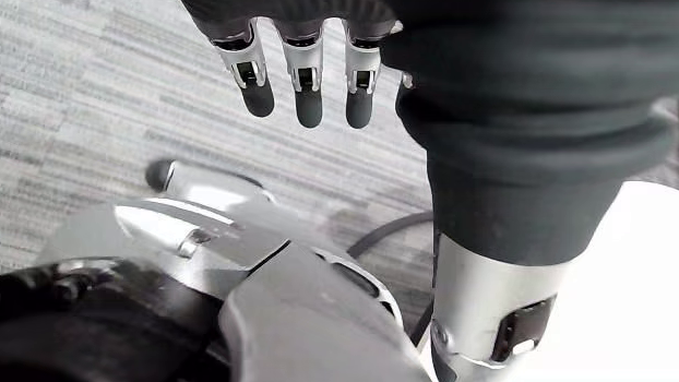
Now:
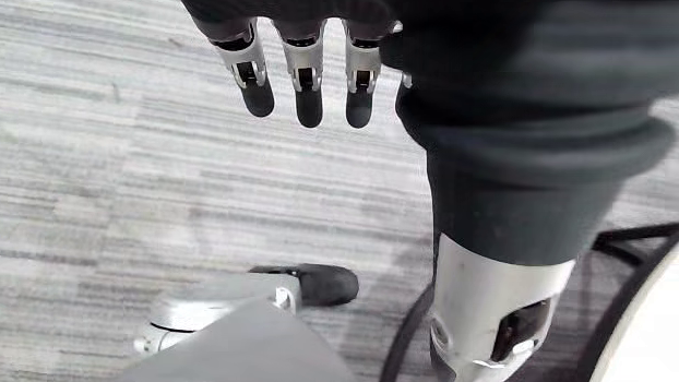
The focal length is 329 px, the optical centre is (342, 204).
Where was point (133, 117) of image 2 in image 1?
[101, 28]
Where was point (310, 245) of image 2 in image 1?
[258, 186]
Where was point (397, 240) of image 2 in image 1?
[338, 197]
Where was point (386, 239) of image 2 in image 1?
[329, 195]
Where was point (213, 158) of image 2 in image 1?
[176, 86]
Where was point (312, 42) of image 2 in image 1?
on the gripper
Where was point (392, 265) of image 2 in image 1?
[329, 218]
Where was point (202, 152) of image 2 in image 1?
[166, 78]
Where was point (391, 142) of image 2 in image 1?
hidden
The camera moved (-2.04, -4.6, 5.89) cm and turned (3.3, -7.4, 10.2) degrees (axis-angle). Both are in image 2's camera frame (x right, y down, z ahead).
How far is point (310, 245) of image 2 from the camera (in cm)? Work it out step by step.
Same point in image 1: (258, 186)
Lens distortion: small
Corrected for the turn = (258, 186) rotated by (-3.3, 7.4, -10.2) degrees = (302, 216)
Parallax in y = 216 − 245 = -29 px
Pixels from centre = 216 − 204 = 12 px
Depth = (focal length × move down − pixels from centre × move ahead) ÷ parallax = (329 × (-4.6) − 12 × 5.89) ÷ (-29) = (-1513.4 − 70.68) ÷ (-29) = -1584.08 ÷ (-29) = 54.6 cm
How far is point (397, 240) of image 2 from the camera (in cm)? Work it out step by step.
Same point in image 1: (338, 197)
Lens distortion: small
Corrected for the turn = (338, 197) rotated by (-3.3, 7.4, -10.2) degrees = (381, 213)
Parallax in y = 213 − 240 = -27 px
Pixels from centre = 213 − 204 = 9 px
Depth = (focal length × move down − pixels from centre × move ahead) ÷ parallax = (329 × (-4.6) − 9 × 5.89) ÷ (-27) = (-1513.4 − 53.01) ÷ (-27) = -1566.41 ÷ (-27) = 58.0 cm
